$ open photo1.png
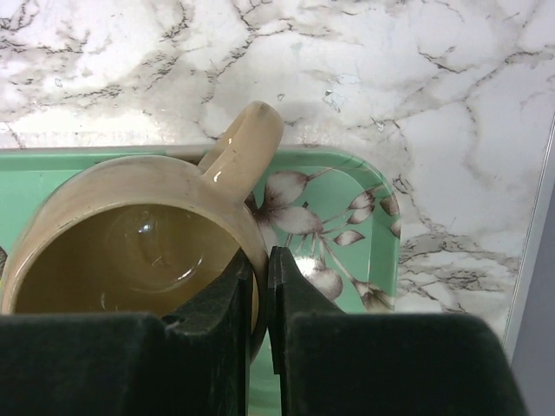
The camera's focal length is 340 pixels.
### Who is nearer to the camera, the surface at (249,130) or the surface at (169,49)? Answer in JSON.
{"result": "surface at (249,130)"}

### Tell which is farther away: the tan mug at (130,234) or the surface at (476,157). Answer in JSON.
{"result": "surface at (476,157)"}

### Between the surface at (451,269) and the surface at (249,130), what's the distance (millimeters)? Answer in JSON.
{"result_mm": 166}

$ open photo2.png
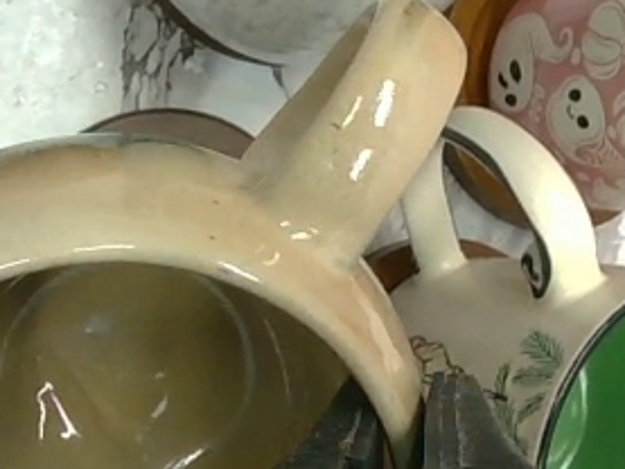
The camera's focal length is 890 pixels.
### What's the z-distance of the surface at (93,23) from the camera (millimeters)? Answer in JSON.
{"result_mm": 273}

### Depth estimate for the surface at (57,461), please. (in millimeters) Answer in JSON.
{"result_mm": 173}

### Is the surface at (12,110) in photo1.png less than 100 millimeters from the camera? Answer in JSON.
{"result": false}

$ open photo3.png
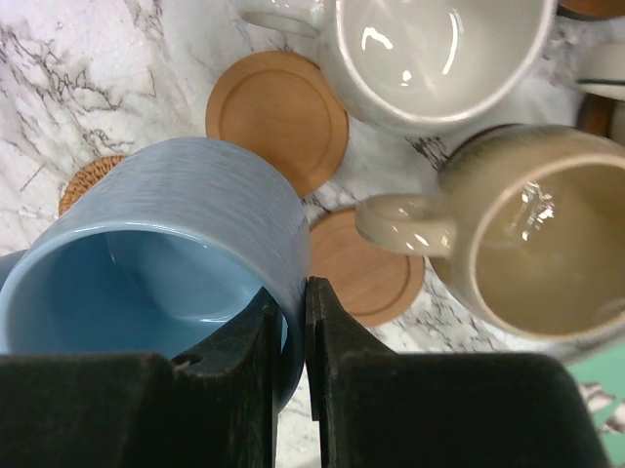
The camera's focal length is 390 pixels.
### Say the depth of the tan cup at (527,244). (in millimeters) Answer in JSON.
{"result_mm": 238}

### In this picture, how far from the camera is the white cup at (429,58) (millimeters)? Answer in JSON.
{"result_mm": 211}

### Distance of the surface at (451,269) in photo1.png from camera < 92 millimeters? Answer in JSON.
{"result": false}

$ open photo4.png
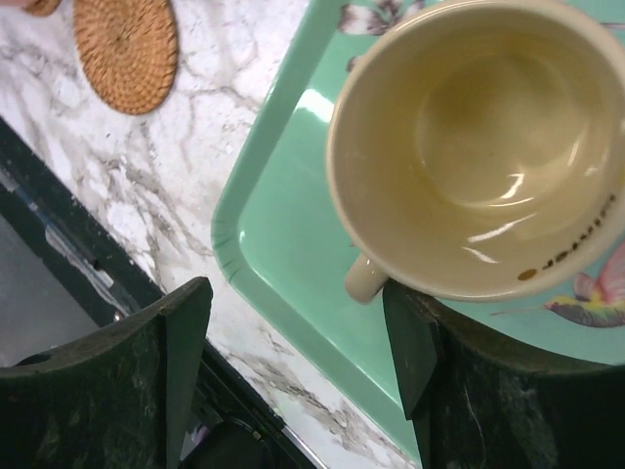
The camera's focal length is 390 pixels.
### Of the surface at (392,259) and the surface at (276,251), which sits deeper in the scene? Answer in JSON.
{"result": "surface at (276,251)"}

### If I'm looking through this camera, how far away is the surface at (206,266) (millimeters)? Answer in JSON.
{"result_mm": 314}

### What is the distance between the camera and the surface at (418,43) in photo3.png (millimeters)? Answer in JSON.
{"result_mm": 211}

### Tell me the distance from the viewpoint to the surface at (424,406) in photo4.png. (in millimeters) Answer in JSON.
{"result_mm": 99}

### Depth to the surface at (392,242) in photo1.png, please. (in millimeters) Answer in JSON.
{"result_mm": 193}

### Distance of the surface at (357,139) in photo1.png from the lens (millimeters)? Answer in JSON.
{"result_mm": 196}

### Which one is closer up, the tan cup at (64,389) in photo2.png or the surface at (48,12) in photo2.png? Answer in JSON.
{"result": "tan cup at (64,389) in photo2.png"}

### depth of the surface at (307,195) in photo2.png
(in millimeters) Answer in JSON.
{"result_mm": 125}

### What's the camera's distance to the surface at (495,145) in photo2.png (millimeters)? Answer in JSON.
{"result_mm": 215}

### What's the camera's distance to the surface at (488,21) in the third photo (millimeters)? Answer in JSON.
{"result_mm": 184}

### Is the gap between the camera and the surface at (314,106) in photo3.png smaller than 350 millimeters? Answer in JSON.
{"result": true}

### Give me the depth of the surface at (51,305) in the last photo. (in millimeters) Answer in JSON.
{"result_mm": 465}

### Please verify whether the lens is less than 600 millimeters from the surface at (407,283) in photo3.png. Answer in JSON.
{"result": true}

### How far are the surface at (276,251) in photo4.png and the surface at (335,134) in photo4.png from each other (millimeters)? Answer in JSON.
{"result_mm": 165}

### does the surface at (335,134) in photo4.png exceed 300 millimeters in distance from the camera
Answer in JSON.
{"result": false}

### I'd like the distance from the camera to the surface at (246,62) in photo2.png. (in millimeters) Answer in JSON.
{"result_mm": 290}

